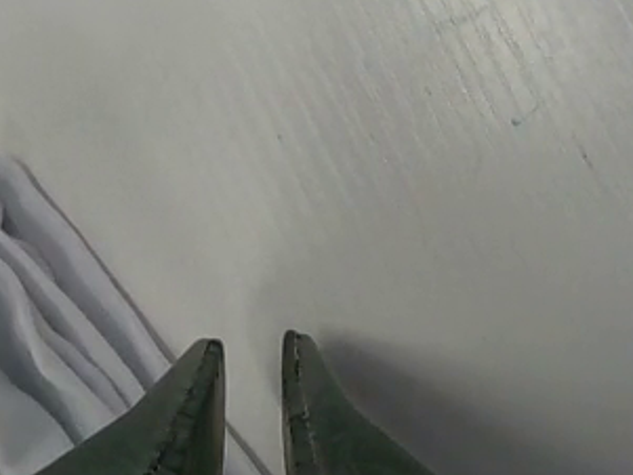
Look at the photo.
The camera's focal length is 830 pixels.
Prompt: what is the distance from camera to the spot at x=257, y=45 minus the distance to the spot at x=322, y=434
(in mm)
Response: That's about 53 mm.

Prompt: what is the distance from camera to the spot at x=173, y=143 minus the distance to the spot at x=291, y=74
(in mm)
Response: That's about 23 mm.

Prompt: what is the distance from camera to the spot at x=240, y=209 minus the distance to the spot at x=526, y=429
(in mm)
Response: That's about 33 mm.

Prompt: Could you check if the spot at x=165, y=173 is closer to the camera than 90 mm?
Response: no

Prompt: Length of the straight line joining the spot at x=173, y=143 and the spot at x=165, y=173? (in mm)
Response: About 7 mm apart.

Prompt: how far is the spot at x=240, y=209 from the spot at x=257, y=45 in real life
(in mm)
Response: Estimated: 31 mm.

